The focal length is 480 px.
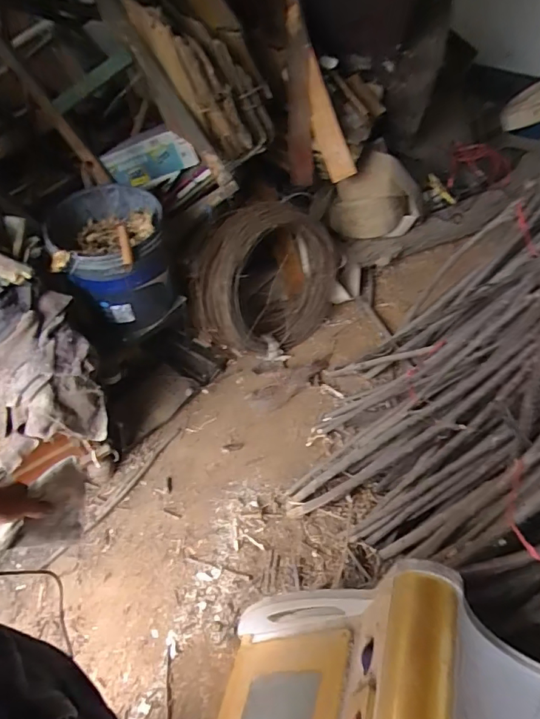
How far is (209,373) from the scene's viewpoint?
204.1 centimetres

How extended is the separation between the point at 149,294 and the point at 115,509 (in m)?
0.738

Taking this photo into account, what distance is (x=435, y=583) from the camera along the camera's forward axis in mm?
677

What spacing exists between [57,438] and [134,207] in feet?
2.477

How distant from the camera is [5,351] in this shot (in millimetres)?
1266

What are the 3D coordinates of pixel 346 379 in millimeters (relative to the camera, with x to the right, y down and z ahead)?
(323, 84, 2034)

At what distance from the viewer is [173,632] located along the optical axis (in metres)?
1.360

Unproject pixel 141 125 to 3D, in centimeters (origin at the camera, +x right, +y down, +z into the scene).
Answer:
(-61.1, -110.8, 227.2)

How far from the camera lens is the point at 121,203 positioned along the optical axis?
5.021 feet

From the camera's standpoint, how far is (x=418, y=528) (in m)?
1.410

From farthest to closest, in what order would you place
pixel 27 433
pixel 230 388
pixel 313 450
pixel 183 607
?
pixel 230 388 → pixel 313 450 → pixel 183 607 → pixel 27 433

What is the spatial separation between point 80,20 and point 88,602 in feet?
7.040

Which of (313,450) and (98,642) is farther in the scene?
(313,450)

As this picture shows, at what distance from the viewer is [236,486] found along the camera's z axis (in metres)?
1.675

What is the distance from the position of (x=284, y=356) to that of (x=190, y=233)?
2.215ft

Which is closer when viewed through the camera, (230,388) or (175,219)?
(175,219)

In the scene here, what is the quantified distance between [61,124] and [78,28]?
0.589m

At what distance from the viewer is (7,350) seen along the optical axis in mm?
1263

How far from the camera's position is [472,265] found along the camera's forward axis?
5.995ft

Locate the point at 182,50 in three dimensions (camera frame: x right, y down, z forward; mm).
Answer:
(-256, -908, 1409)

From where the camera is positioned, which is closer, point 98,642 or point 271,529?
point 98,642

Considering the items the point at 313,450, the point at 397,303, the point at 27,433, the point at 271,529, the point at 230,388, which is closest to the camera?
the point at 27,433

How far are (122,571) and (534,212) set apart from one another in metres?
1.734
